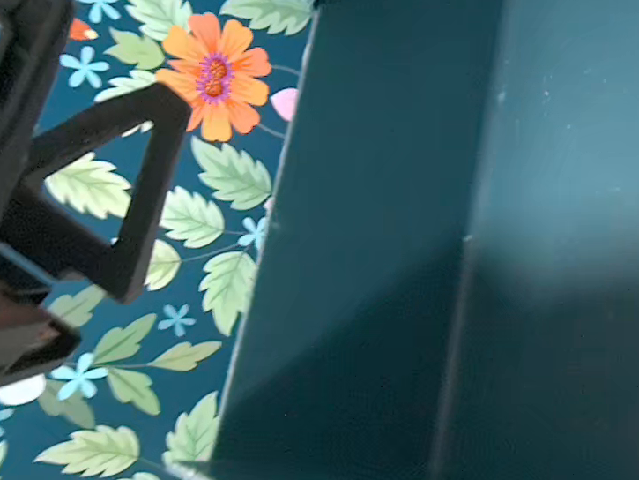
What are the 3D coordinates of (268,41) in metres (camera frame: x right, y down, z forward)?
(-0.039, -0.180, 0.641)

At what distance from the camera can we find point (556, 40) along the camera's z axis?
16.3 centimetres

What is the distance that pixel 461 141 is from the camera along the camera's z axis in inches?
7.31

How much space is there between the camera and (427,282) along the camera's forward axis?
186 mm

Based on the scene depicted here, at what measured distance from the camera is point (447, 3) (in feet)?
0.594

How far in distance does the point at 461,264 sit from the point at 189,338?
51.3 centimetres

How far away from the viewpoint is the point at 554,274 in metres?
0.151

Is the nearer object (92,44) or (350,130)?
(350,130)

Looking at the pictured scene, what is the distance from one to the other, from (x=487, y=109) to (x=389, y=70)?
1.30 inches

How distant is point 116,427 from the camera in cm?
65.9

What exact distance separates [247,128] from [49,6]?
49.2cm

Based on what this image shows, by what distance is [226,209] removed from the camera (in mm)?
658

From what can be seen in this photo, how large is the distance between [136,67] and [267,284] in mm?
477

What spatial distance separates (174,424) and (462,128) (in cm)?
56.1

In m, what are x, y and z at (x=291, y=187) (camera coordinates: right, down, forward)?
(-0.006, -0.013, 0.179)

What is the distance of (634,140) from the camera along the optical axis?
0.132m

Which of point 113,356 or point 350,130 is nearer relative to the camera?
point 350,130

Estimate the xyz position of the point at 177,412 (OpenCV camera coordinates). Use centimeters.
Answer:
(-13.0, 16.3, 67.5)

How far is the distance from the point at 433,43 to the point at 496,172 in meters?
0.040

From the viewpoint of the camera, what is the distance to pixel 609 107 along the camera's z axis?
0.141m
